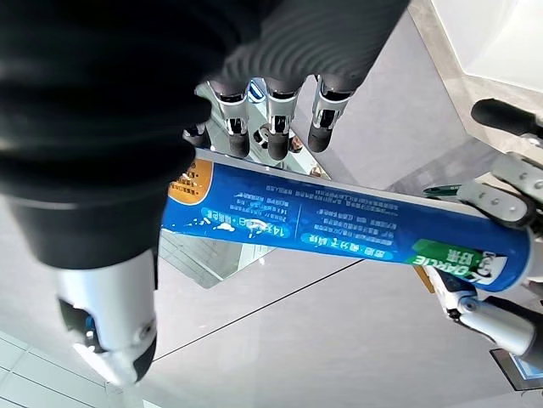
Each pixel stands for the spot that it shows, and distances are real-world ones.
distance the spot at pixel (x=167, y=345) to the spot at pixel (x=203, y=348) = 14.9 centimeters
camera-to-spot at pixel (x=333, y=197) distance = 13.7 centimeters
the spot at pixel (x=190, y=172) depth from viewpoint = 12.7 centimeters
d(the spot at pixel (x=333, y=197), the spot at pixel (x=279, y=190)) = 2.9 centimeters
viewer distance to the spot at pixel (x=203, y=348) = 106.9 centimeters
